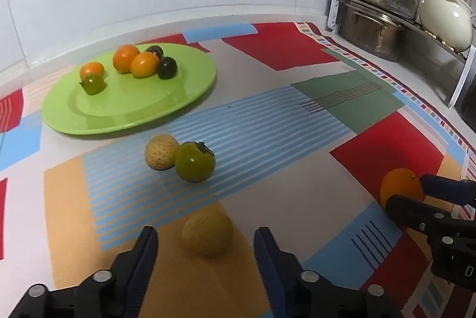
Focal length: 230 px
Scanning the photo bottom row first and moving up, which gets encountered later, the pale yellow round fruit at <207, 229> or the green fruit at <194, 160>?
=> the green fruit
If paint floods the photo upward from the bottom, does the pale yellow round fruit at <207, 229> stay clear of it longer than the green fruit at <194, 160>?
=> no
